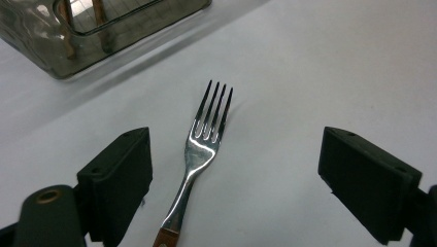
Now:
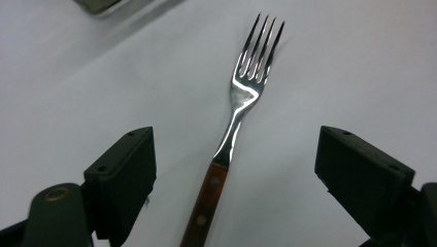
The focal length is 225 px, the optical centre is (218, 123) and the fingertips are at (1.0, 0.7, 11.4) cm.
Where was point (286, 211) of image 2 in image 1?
out of view
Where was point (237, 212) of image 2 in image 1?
out of view
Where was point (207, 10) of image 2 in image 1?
[167, 77]
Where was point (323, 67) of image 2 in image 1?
[275, 128]
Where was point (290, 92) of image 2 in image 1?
[245, 151]
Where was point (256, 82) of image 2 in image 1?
[211, 142]
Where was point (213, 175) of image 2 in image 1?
[161, 242]
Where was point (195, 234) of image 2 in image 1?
out of view
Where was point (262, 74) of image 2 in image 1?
[217, 134]
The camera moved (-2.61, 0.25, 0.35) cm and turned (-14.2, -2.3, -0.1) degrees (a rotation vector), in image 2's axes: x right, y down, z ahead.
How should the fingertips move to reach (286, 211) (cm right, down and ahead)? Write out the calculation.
Match in image 1: out of view, so can't triangulate
Depth ~ 15.8 cm
Right of the camera = (x - centre x) * depth / focal length = (286 - 218) * 15.8 / 225 = 4.8 cm
Down from the camera = (y - centre y) * depth / focal length = (211 - 123) * 15.8 / 225 = 6.2 cm
Offset = (right, down, depth) - fingertips = (4.8, 6.2, 15.8) - (1.0, 0.7, 11.4) = (3.8, 5.5, 4.4) cm
Between the fingers? no
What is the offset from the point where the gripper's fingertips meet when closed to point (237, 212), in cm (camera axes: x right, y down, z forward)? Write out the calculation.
Match in image 1: out of view, so can't triangulate
Depth ~ 15.7 cm
Right of the camera = (x - centre x) * depth / focal length = (237 - 218) * 15.7 / 225 = 1.3 cm
Down from the camera = (y - centre y) * depth / focal length = (212 - 123) * 15.7 / 225 = 6.2 cm
Offset = (right, down, depth) - fingertips = (1.3, 6.2, 15.7) - (1.0, 0.7, 11.4) = (0.3, 5.5, 4.3) cm
Between the fingers? no
